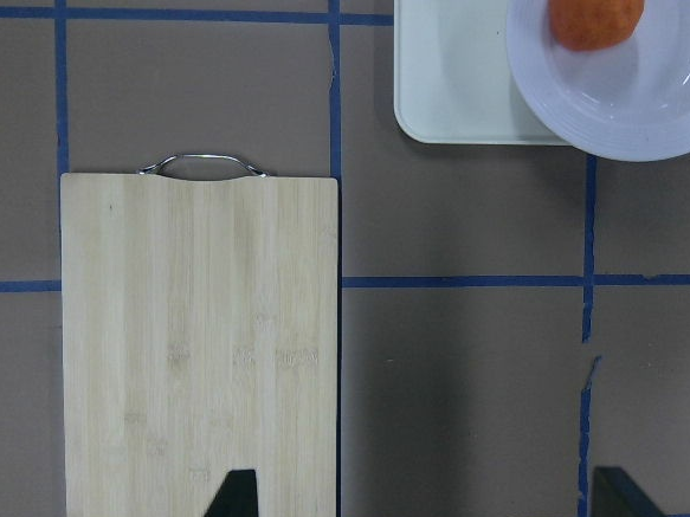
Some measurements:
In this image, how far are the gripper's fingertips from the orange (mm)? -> Estimated at 440 mm.
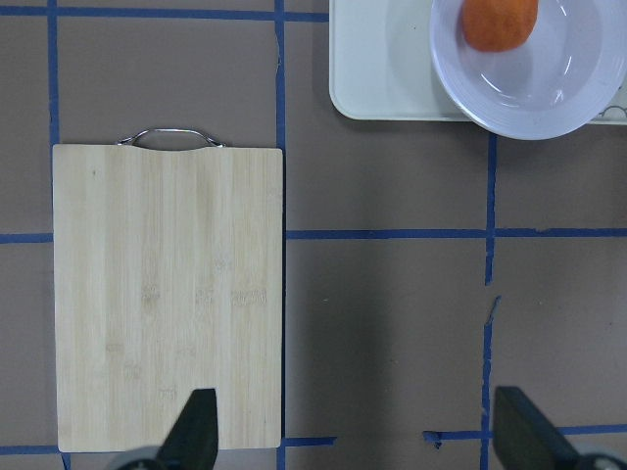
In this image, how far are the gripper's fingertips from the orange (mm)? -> Estimated at 439 mm.
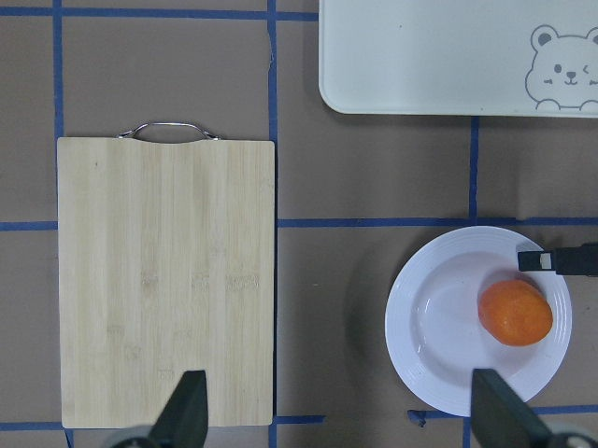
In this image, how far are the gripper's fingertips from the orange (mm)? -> Estimated at 374 mm.
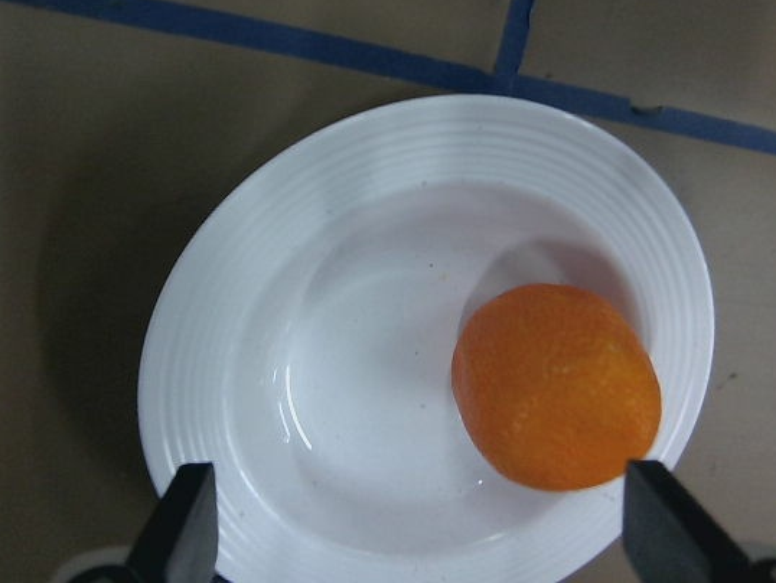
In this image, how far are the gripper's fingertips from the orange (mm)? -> Estimated at 79 mm.
